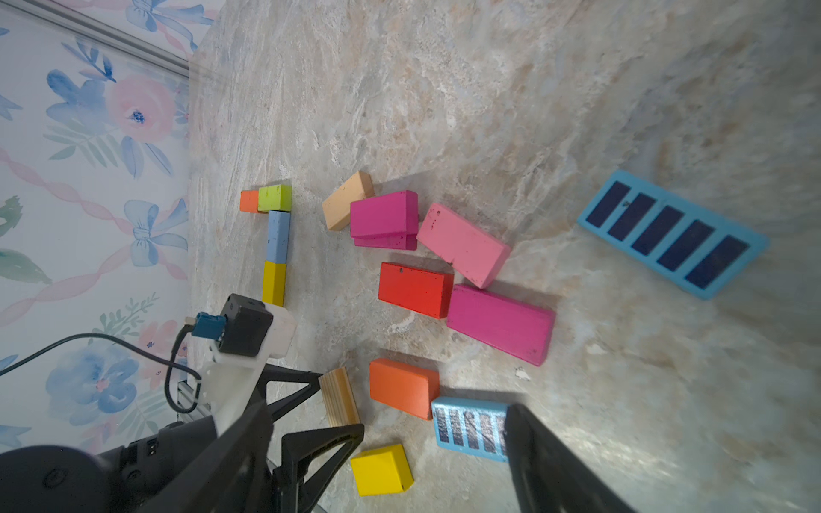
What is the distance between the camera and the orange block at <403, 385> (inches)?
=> 8.8
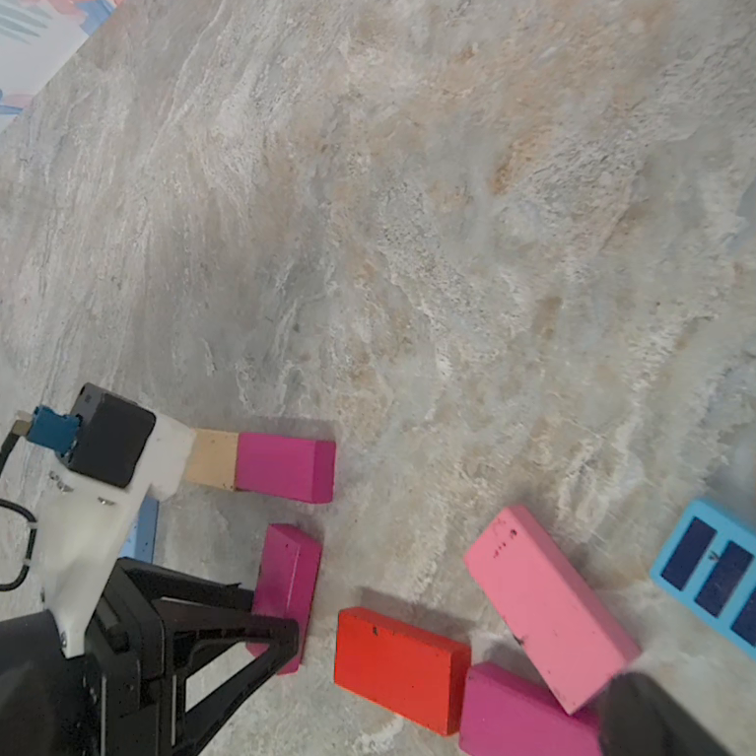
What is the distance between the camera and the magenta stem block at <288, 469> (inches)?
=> 13.2
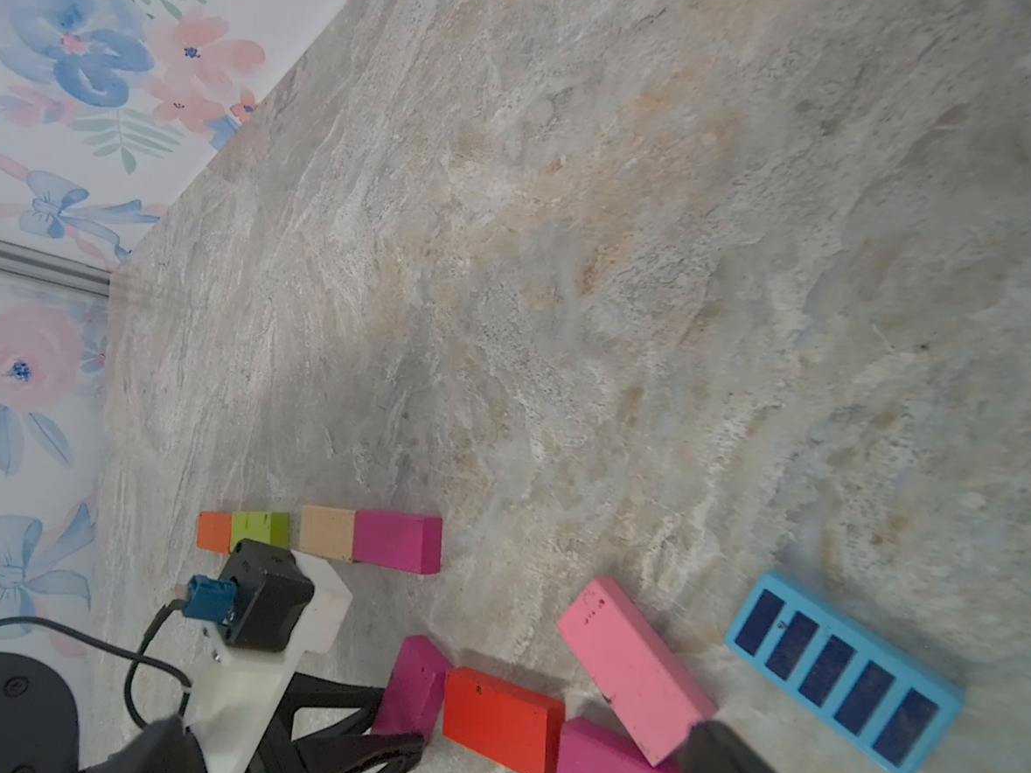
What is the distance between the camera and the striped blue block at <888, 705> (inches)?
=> 6.9
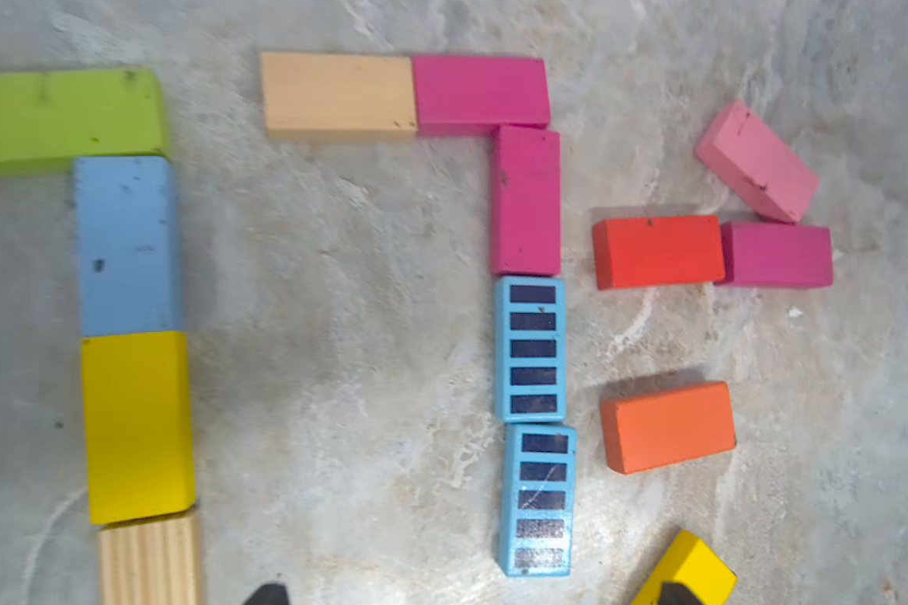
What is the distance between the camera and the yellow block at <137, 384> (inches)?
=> 7.2
